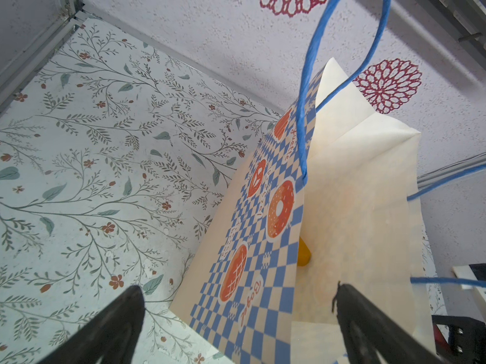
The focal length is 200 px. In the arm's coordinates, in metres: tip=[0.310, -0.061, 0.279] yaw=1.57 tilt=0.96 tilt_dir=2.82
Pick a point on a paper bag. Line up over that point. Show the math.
Paper bag: at (244, 292)
Going straight down, the gripper lands at: (167, 286)
Gap right in the picture ≈ 0.029 m
Gap up in the picture ≈ -0.001 m
Picture right, in the arm's axes = (cos(yaw), sin(yaw)) = (cos(1.57), sin(1.57)) = (0.001, 1.000)
Picture up, in the arm's axes = (-sin(yaw), cos(yaw)) = (-1.000, 0.001)
Move = gap right × picture right + gap up × picture up = 0.029 × (0.001, 1.000) + (-0.001) × (-1.000, 0.001) = (0.001, 0.029) m
Target = tip + move = (0.310, -0.061) + (0.001, 0.029) = (0.311, -0.032) m
Length of the move = √(0.001² + 0.029²) = 0.029 m
Lined up to begin with (within 0.02 m)? 0.029 ≥ 0.02, so no
